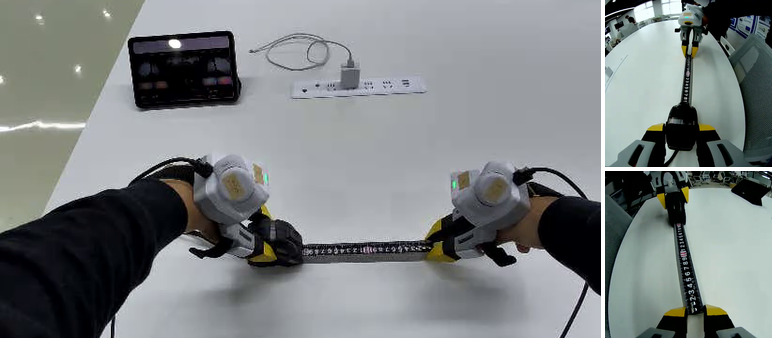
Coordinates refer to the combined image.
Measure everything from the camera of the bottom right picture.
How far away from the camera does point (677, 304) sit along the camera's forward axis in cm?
12.7

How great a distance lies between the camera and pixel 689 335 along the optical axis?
3.74 inches

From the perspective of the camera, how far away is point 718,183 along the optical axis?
376.8 centimetres

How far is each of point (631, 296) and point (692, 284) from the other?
0.117m

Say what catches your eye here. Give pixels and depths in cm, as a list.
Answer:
- blade (686, 267): 15.2 cm

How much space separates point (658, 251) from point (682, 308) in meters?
0.138

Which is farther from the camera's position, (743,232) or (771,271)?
(743,232)

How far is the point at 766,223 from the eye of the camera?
0.784 ft

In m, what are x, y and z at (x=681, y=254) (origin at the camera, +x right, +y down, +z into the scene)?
(-0.012, -0.001, 0.170)

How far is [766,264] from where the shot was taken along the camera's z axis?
0.147 m

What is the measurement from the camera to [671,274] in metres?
0.160

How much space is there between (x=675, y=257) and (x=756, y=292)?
16.4 centimetres

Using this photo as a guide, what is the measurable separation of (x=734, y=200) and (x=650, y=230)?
407 mm

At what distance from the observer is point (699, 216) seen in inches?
10.56

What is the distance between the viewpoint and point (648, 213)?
34.0 centimetres

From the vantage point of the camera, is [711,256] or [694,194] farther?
[694,194]

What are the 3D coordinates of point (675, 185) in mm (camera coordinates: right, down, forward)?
(-170, -837, 911)
